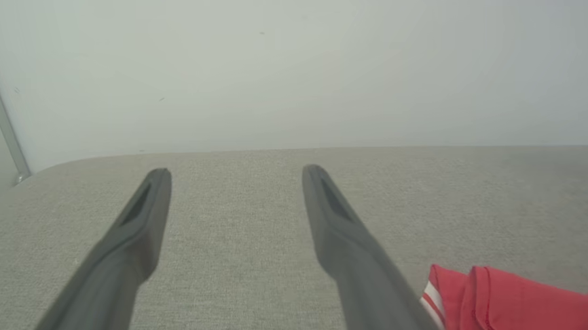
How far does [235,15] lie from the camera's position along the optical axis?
591 mm

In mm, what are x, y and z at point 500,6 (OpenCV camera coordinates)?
(363, -280, 609)

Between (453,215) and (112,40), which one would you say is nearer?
(453,215)

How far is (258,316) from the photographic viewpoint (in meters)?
0.250

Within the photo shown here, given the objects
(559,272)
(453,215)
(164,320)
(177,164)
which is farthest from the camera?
(177,164)

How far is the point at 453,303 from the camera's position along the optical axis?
230 millimetres

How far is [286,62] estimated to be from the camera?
63.5 centimetres

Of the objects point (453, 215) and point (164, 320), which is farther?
point (453, 215)

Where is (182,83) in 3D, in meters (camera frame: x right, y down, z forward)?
(-0.221, -0.164, 0.645)

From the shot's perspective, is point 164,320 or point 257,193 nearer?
point 164,320

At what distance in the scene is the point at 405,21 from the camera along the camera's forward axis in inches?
24.13

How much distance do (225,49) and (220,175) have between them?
0.297 m

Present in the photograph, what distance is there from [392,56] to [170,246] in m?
0.527

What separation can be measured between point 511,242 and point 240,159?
0.328 metres

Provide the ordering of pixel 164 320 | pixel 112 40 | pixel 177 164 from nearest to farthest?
pixel 164 320
pixel 177 164
pixel 112 40

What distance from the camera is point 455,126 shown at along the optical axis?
71.2 centimetres

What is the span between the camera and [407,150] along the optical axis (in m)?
0.525

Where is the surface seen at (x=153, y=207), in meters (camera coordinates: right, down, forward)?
(-0.037, 0.011, 0.086)

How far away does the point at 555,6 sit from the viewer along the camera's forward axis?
0.614m

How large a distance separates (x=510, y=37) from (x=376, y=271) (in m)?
0.725

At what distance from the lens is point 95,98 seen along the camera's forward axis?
2.139 feet

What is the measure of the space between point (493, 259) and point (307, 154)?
262 mm

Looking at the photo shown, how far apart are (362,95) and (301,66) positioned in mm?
136
